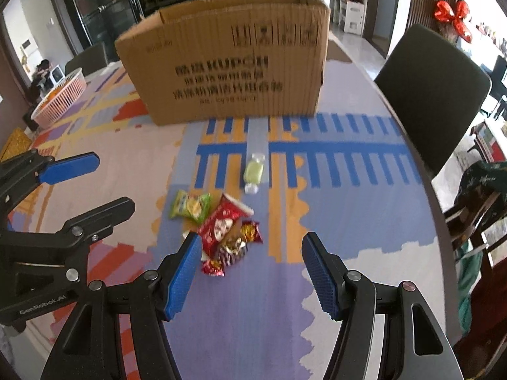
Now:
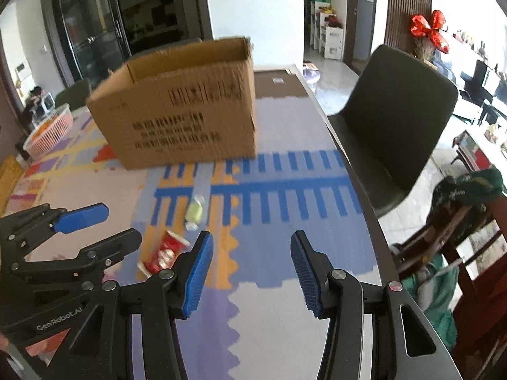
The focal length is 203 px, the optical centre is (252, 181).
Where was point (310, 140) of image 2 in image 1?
[365, 105]
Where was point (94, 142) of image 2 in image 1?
[113, 101]
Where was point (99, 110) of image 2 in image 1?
[132, 51]
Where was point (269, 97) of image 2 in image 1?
hidden
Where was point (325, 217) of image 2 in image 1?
[392, 184]
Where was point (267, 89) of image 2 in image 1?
hidden
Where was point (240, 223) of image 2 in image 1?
[309, 185]
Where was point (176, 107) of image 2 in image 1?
[237, 48]
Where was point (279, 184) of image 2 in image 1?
[343, 145]
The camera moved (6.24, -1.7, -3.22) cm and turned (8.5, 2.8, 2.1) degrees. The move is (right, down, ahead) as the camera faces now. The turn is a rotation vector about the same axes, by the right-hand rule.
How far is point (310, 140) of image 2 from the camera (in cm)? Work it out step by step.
In image 1: (365, 105)
Lens distortion: too large to triangulate
Estimated depth: about 31.8 cm
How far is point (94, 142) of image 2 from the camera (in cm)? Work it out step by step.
In image 1: (113, 101)
Lens distortion: too large to triangulate
Estimated depth: about 39.4 cm
